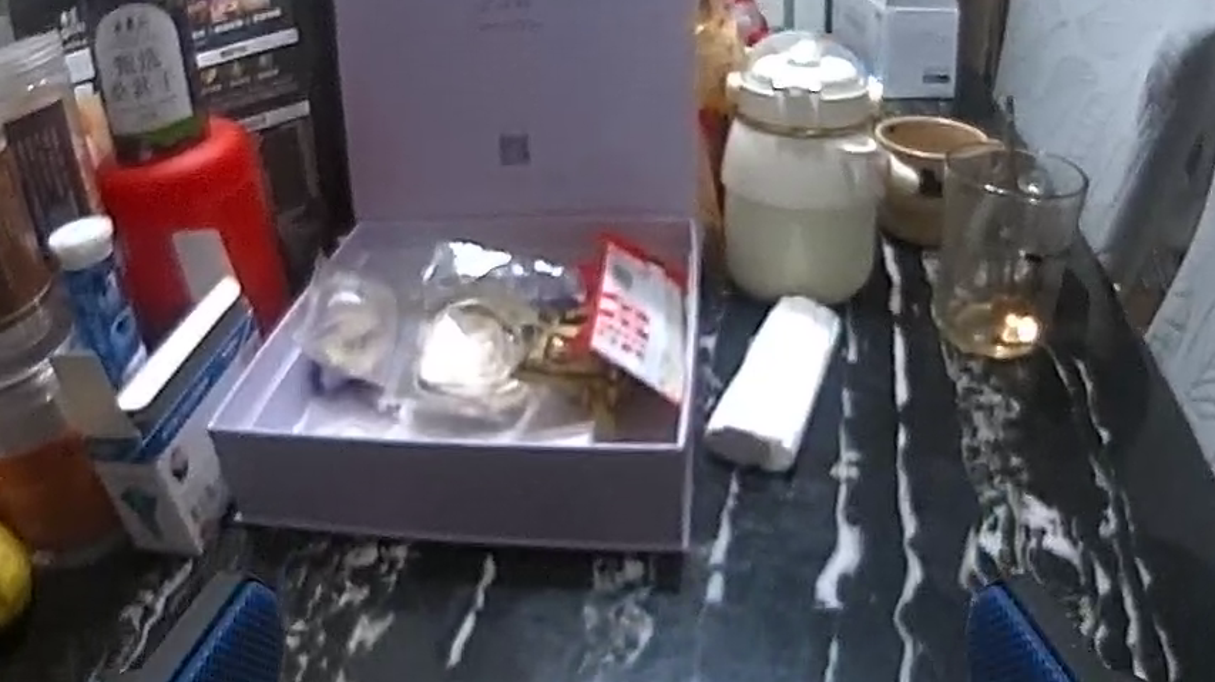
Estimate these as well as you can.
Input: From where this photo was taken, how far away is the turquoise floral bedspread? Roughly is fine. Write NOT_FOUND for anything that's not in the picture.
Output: NOT_FOUND
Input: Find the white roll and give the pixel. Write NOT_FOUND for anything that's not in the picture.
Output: (774, 380)
